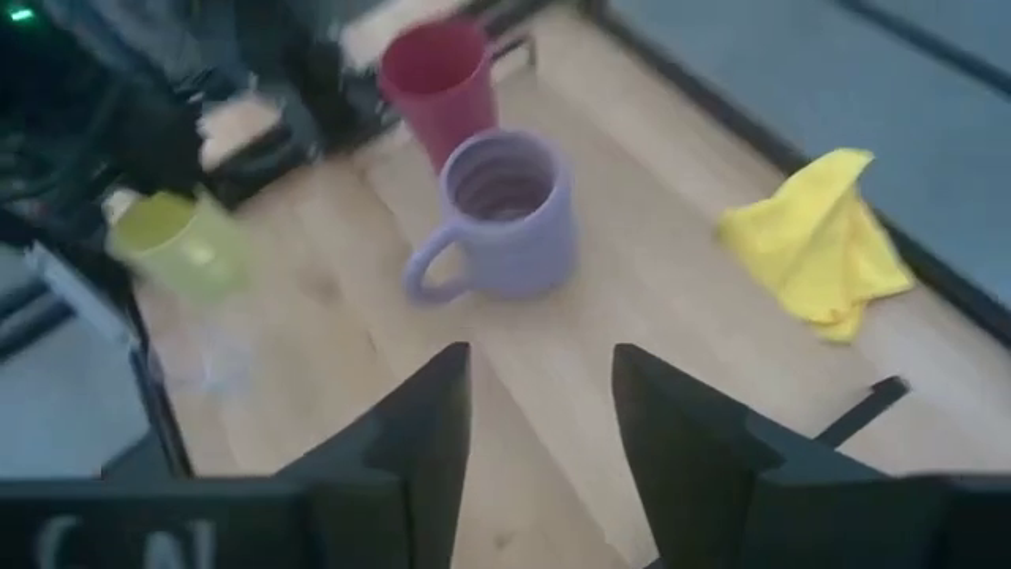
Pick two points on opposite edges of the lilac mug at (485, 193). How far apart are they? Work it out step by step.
Actual size ≈ 11.3 cm
Opposite edges: (482, 133), (491, 294)
Apparent size = √((491 − 482)² + (294 − 133)²) = 161 px
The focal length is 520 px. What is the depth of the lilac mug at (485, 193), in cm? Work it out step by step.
Depth = focal length × actual size / apparent size = 520 × 11.3 / 161 = 36.5 cm
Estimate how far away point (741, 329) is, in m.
0.368
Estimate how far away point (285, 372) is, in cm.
59.2
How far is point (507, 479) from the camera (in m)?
0.496
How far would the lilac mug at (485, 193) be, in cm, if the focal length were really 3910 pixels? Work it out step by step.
Depth = focal length × actual size / apparent size = 3910 × 11.3 / 161 = 274.4 cm
